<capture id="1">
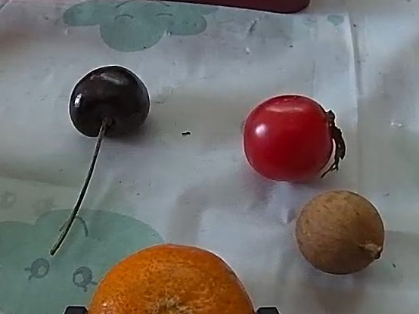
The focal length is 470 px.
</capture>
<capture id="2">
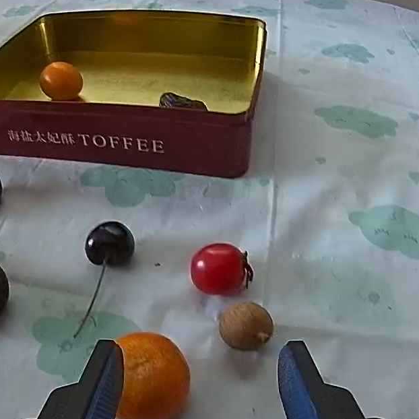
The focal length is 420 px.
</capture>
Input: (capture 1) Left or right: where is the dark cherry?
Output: Left
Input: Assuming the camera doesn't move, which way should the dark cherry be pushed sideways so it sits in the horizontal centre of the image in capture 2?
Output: Right
